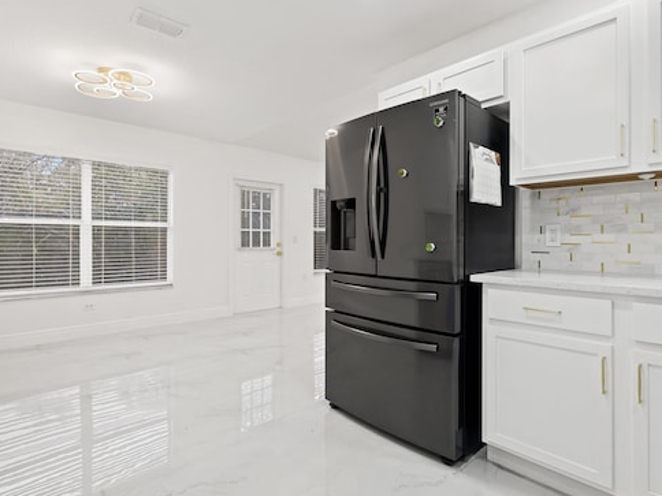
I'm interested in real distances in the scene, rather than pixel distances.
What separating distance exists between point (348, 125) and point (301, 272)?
15.2 ft

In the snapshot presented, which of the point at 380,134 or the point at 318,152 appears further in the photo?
the point at 318,152

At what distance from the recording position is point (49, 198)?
4.43 metres

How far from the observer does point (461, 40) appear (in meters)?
2.77

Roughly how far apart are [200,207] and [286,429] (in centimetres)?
394

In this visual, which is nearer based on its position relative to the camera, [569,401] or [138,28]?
[569,401]

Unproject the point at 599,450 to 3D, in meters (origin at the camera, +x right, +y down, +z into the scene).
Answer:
(1.05, 0.79, 1.56)

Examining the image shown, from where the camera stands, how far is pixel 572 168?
1.87 m

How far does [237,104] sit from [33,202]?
2421 mm

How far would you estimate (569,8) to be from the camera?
2.27 meters

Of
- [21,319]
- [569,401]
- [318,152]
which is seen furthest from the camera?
[318,152]

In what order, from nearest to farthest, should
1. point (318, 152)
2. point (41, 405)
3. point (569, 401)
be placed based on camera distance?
1. point (569, 401)
2. point (41, 405)
3. point (318, 152)

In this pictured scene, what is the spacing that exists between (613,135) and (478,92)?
727 mm

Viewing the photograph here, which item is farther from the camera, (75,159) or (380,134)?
(75,159)

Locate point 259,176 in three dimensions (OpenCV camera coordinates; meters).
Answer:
(-1.12, -1.11, 6.25)

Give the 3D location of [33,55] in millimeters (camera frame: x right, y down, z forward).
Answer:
(-2290, -1486, 3104)

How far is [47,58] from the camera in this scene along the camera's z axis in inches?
124

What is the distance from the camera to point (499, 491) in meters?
1.76

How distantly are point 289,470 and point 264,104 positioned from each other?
346 cm

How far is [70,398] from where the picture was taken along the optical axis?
9.26 feet

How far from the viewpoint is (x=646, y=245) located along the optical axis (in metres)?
1.92

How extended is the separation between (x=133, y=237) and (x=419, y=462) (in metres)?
4.39

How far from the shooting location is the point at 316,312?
6188 mm
